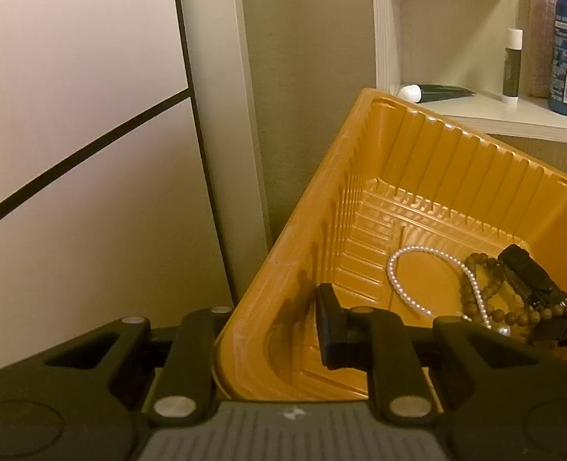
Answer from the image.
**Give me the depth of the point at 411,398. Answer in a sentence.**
The point at 411,398 sits about 63 mm away.

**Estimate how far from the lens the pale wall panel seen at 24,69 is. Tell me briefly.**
Estimated at 230 mm.

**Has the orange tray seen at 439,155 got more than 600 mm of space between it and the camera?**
no

